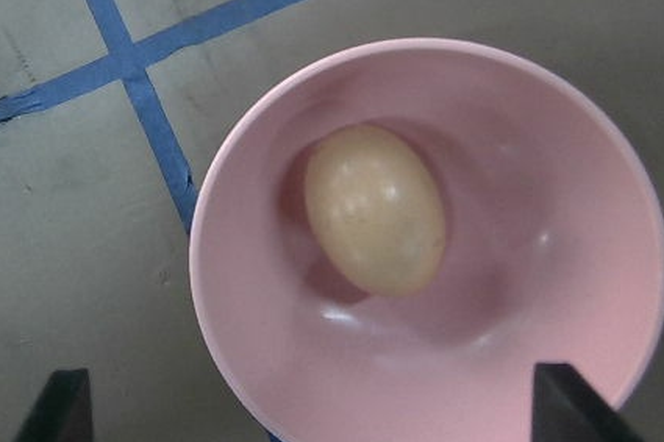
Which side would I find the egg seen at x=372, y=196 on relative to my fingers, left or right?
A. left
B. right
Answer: B
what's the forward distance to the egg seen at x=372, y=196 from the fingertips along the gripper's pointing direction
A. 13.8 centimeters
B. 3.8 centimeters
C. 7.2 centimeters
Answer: C
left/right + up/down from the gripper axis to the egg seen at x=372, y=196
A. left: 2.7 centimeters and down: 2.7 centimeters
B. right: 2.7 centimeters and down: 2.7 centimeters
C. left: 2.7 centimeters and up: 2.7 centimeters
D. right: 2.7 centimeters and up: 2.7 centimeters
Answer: D
